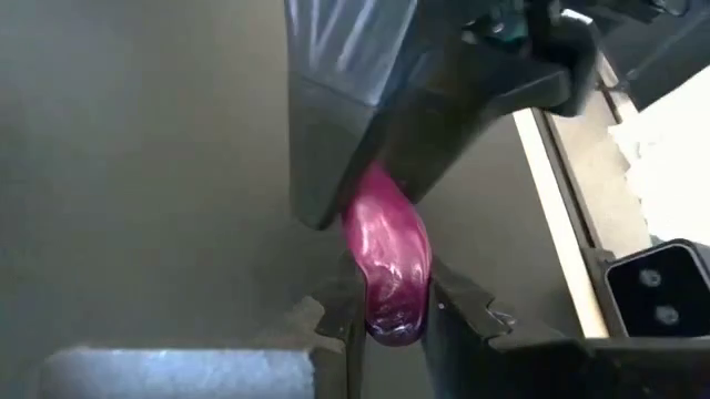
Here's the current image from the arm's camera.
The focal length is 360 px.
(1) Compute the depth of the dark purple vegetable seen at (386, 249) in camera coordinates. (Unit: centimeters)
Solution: 7.7 cm.
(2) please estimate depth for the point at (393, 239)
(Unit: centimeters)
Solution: 7.8 cm.
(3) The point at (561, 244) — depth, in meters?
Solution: 0.209 m.
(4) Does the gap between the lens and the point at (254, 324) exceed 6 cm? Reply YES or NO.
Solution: YES.
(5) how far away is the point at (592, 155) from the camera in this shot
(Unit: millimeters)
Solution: 1762 mm.
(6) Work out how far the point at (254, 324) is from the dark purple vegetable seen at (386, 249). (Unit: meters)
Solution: 0.079 m.
